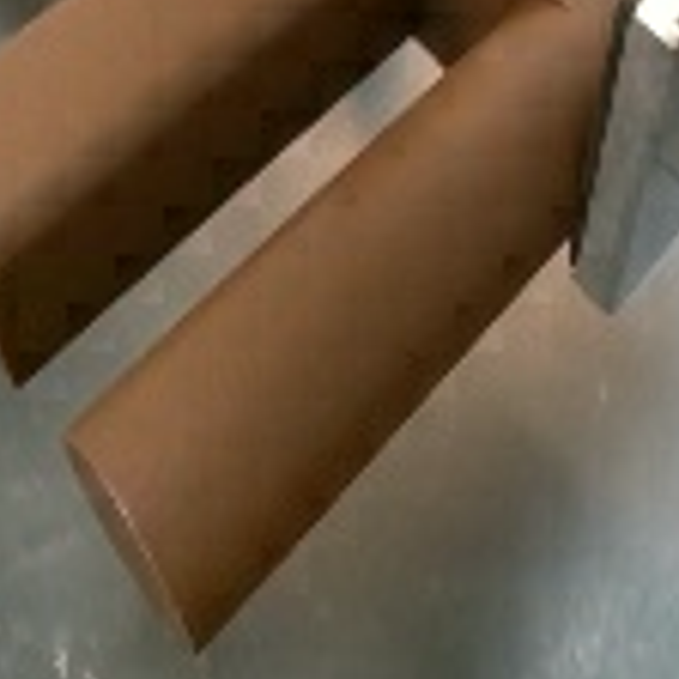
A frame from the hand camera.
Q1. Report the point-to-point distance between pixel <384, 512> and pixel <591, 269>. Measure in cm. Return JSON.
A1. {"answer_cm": 8.3}

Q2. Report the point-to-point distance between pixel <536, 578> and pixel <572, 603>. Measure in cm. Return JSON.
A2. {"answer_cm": 0.8}

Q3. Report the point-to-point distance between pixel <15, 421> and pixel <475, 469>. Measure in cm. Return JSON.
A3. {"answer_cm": 10.5}

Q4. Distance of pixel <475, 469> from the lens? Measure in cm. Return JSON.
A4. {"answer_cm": 21.3}

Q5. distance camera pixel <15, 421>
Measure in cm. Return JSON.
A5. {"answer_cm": 22.2}

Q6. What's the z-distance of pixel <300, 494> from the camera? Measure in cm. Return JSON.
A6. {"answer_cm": 11.6}

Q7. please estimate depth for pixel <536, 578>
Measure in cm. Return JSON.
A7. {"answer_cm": 20.1}

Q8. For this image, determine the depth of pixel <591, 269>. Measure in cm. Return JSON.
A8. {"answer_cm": 13.9}

